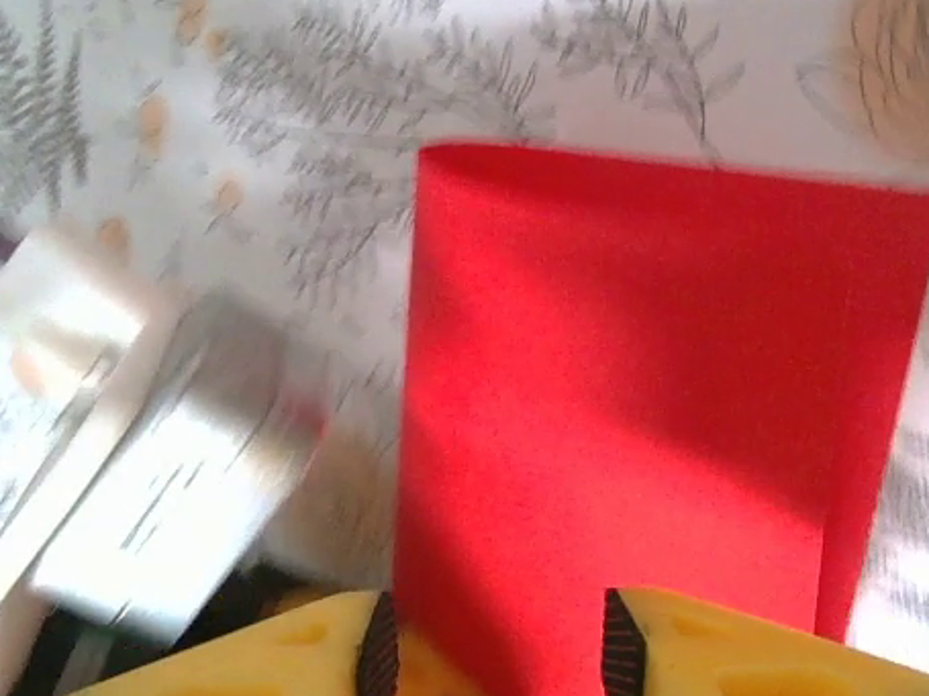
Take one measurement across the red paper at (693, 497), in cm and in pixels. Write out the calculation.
True size ≈ 10.1 cm
Edge pixels: (403, 464), (870, 518)
Size in pixels = sqrt((870 - 403)^2 + (518 - 464)^2) = 470 px
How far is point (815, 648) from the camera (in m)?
0.073
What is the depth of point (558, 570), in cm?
17.0
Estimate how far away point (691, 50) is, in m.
0.150
